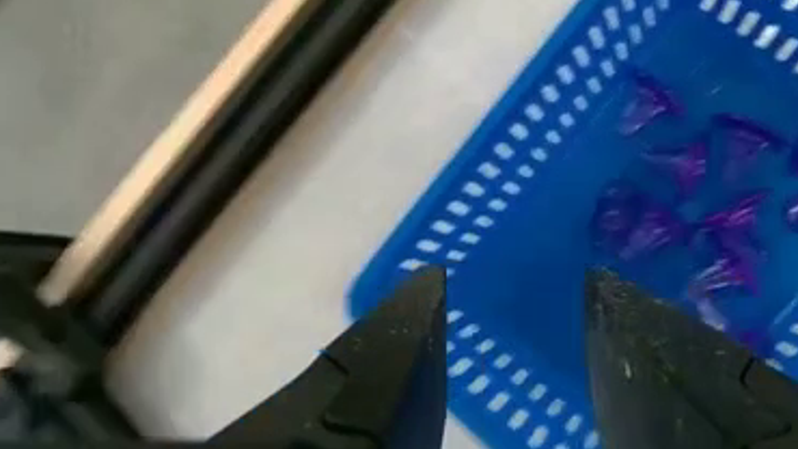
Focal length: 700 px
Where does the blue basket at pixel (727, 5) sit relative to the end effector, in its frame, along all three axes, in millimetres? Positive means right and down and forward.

(+74, -31, +123)

